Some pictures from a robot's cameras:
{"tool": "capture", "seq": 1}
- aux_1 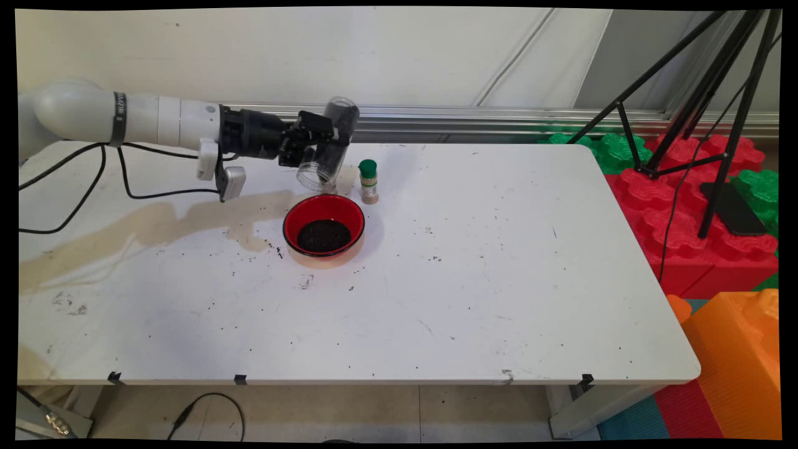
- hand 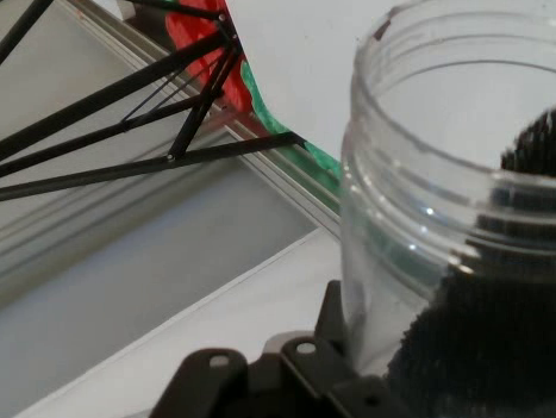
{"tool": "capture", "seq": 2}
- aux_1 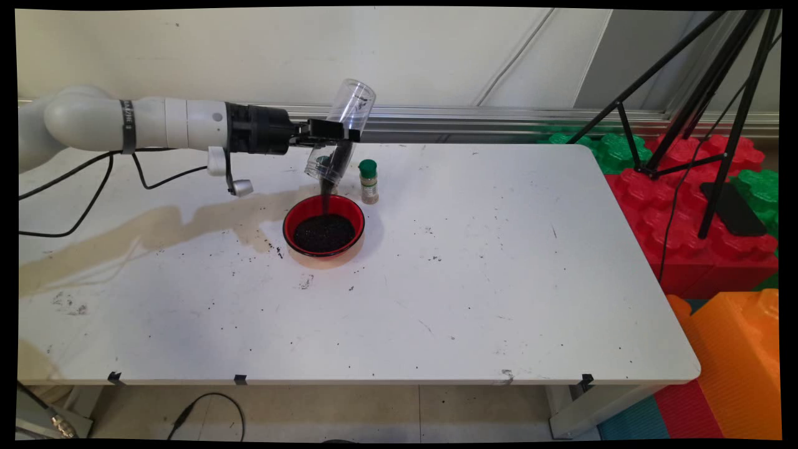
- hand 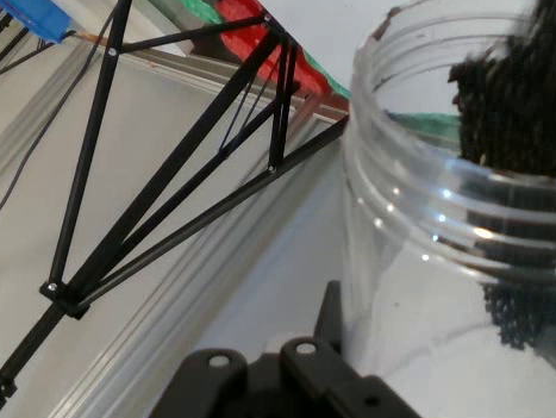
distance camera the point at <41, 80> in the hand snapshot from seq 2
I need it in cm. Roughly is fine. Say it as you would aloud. Three hundred ten centimetres
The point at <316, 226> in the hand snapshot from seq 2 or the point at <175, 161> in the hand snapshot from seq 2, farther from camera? The point at <316, 226> in the hand snapshot from seq 2
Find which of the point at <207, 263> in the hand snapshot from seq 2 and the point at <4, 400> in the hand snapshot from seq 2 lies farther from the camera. The point at <207, 263> in the hand snapshot from seq 2
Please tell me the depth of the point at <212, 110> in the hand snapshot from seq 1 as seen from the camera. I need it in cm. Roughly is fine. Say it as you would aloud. One hundred twenty-three centimetres
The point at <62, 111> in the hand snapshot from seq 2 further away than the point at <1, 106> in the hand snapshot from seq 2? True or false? False
